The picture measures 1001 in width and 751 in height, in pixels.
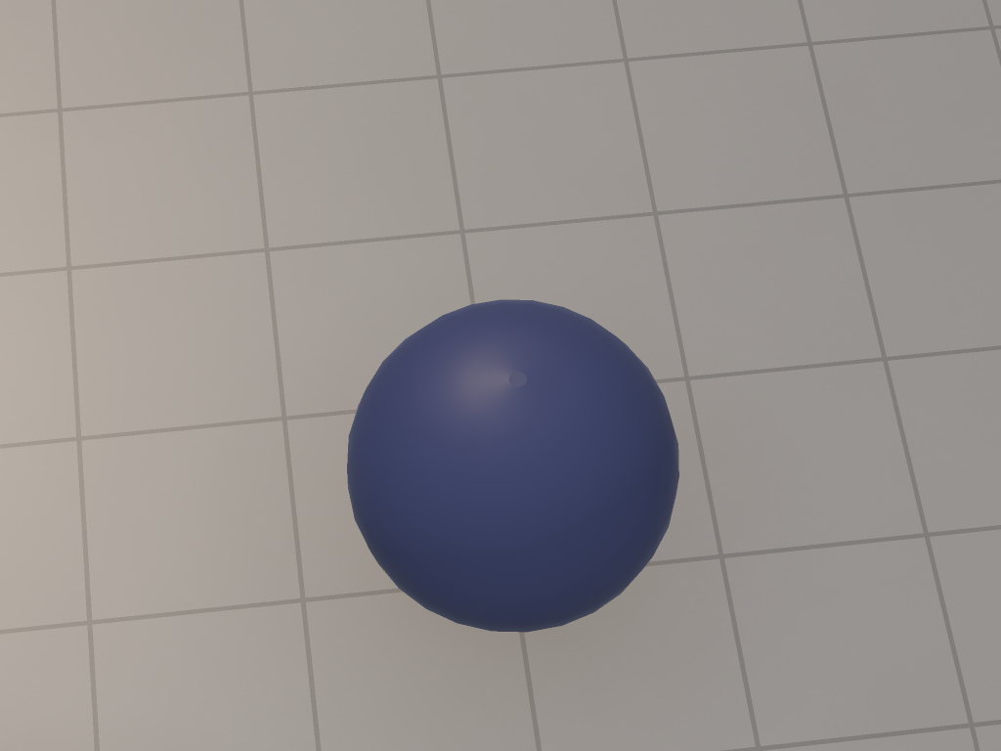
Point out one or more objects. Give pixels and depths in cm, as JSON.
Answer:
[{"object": "ball", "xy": [512, 465], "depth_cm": 44.3}]

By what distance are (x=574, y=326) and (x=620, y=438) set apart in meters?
0.02

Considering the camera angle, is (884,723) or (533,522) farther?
(884,723)

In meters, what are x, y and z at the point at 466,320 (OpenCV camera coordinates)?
(-0.006, -0.009, 0.460)

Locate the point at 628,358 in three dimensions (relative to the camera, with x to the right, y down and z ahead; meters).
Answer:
(0.021, -0.003, 0.462)

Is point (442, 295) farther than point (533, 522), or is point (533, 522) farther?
point (442, 295)

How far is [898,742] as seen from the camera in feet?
1.57

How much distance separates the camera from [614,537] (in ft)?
1.48

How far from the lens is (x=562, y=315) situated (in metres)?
0.46

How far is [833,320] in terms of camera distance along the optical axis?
0.52m

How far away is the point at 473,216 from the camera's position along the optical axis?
53.3 cm

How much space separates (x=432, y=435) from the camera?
0.45 m

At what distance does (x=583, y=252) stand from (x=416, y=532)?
97 millimetres

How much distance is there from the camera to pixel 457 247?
0.53 metres

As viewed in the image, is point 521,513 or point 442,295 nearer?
point 521,513

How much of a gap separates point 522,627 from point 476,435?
0.125ft

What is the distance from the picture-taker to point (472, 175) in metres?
0.54

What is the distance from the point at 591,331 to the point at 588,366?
0.033 feet
